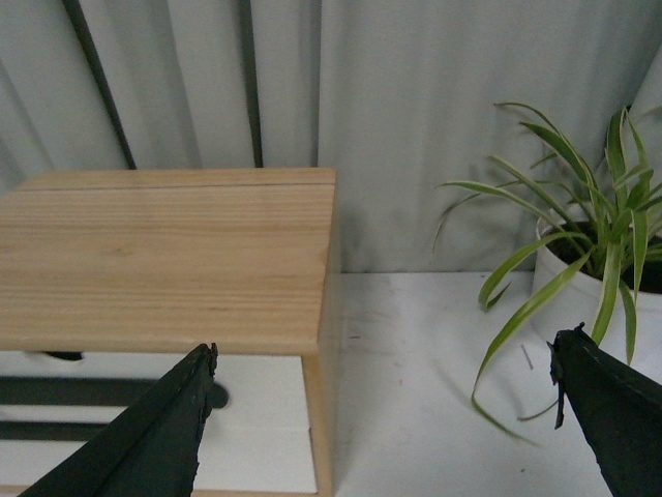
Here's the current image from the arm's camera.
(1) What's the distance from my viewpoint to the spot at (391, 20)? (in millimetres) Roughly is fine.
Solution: 414
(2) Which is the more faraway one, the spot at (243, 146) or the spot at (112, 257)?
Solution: spot at (243, 146)
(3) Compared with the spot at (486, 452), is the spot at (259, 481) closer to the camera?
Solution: yes
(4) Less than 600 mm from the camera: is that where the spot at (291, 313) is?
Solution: yes
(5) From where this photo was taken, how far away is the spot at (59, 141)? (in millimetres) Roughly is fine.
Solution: 493
